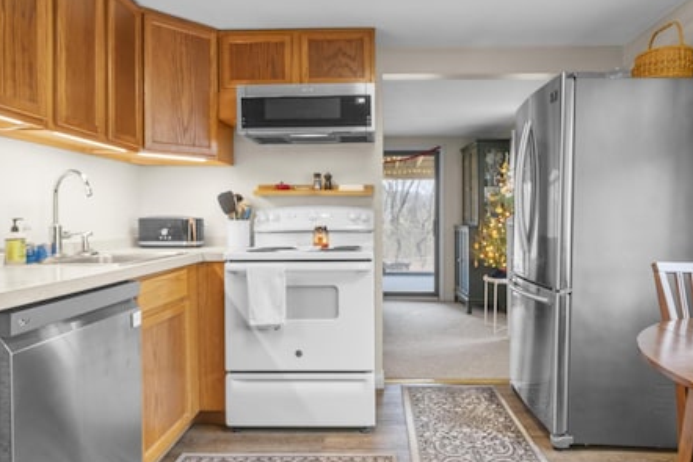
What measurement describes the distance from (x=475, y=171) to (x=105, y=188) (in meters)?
4.45

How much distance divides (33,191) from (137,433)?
1.24 m

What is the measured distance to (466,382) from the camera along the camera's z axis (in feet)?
11.2

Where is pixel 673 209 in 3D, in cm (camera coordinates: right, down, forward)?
(157, -11, 234)

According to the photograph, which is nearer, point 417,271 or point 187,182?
point 187,182

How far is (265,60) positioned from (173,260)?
1.38 meters

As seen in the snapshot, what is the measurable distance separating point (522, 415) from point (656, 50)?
6.80 feet

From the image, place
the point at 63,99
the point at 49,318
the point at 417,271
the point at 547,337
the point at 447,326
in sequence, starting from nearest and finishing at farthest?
1. the point at 49,318
2. the point at 63,99
3. the point at 547,337
4. the point at 447,326
5. the point at 417,271

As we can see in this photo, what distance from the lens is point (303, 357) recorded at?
268 cm

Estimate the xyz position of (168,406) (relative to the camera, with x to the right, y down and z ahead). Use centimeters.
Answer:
(-83, 82, 241)

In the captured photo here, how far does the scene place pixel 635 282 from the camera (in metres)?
2.36

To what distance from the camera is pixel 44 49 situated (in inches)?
80.2

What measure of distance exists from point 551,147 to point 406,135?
444 cm

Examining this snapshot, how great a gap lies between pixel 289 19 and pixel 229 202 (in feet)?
3.75

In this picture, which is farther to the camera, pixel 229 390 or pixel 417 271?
pixel 417 271

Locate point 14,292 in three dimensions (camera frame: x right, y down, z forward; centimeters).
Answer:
(-87, 16, 137)

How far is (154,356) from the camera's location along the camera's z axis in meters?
2.27

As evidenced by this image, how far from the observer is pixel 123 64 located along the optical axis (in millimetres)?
2640

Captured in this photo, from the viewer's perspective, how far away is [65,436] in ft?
5.08

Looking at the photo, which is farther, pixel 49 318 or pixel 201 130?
pixel 201 130

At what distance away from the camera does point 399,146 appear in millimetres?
6984

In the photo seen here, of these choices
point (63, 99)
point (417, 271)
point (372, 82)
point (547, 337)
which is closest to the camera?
point (63, 99)

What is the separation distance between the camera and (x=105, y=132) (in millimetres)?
2481
